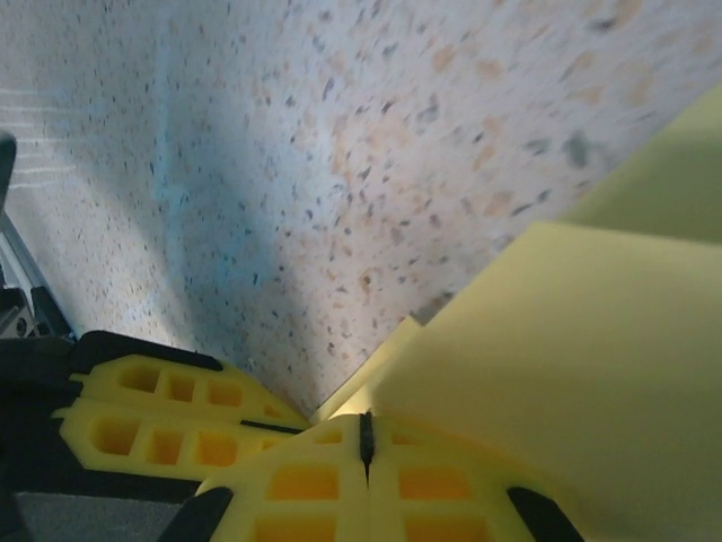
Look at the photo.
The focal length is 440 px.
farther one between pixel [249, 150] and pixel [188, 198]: Pixel [188, 198].
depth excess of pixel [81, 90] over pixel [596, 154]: 14.4 centimetres.
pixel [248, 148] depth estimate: 12.1 centimetres.
